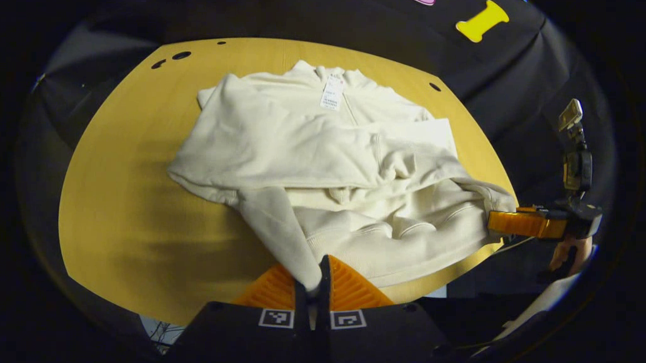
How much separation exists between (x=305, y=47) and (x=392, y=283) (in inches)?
25.09

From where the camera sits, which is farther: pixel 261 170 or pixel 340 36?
pixel 340 36

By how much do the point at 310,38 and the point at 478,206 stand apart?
24.61 inches

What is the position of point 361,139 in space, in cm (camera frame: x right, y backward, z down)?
(5.7, -28.3, -7.0)

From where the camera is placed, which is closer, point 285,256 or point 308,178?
point 285,256

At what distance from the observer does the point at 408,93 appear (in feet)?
1.582

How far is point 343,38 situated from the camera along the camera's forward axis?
45.2cm

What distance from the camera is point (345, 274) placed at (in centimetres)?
11.0

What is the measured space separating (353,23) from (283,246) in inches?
23.88

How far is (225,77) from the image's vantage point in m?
0.267

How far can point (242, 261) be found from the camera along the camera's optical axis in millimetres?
195

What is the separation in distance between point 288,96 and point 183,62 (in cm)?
32.7

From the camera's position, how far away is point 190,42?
359mm

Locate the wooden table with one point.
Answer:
[122,204]

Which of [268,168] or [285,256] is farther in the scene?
[268,168]

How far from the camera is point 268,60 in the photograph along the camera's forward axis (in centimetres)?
38.3

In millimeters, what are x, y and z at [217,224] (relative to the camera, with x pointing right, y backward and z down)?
(-122, -205, 58)

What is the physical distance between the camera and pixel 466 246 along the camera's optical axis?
0.178 m
